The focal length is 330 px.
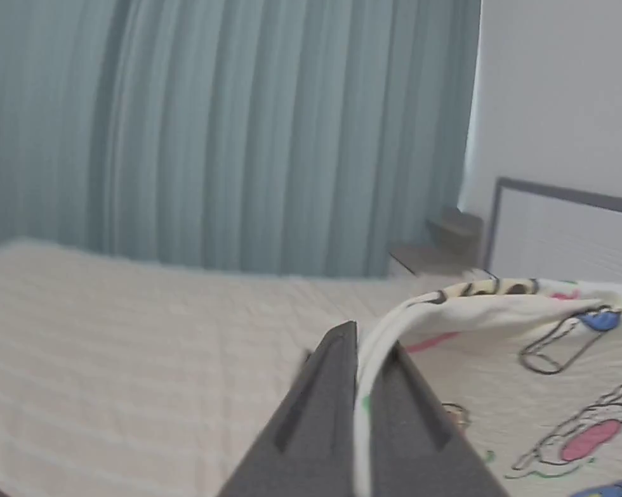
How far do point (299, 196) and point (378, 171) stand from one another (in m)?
0.39

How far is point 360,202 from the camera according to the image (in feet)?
5.00

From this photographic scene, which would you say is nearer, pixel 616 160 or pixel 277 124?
pixel 616 160

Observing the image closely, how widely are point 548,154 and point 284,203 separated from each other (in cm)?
111.3

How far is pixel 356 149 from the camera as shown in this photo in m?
1.44

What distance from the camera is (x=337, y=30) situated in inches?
48.72

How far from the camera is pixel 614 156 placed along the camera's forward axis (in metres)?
0.71

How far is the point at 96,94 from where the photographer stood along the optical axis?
1.18m

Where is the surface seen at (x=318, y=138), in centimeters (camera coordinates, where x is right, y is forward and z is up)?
(2.5, 139.0, 47.8)

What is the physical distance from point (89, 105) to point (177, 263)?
2.570 feet

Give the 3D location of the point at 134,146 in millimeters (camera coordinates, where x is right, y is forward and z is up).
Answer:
(-762, 1287, 392)

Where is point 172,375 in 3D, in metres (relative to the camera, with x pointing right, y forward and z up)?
(-0.295, 0.700, -0.281)

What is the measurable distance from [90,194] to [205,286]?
723 mm

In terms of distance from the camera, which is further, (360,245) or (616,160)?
(360,245)

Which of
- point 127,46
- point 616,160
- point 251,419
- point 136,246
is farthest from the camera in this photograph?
point 136,246

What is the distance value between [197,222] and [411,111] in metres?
1.12

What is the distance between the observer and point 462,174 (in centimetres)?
158.9

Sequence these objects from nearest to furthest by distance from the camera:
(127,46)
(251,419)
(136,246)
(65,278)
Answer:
(251,419) < (65,278) < (127,46) < (136,246)

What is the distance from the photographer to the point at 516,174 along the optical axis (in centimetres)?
118.0

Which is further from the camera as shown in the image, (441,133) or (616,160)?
(441,133)

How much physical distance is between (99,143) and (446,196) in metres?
1.68

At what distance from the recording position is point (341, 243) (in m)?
1.57

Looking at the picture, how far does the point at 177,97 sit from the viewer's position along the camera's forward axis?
1248 millimetres
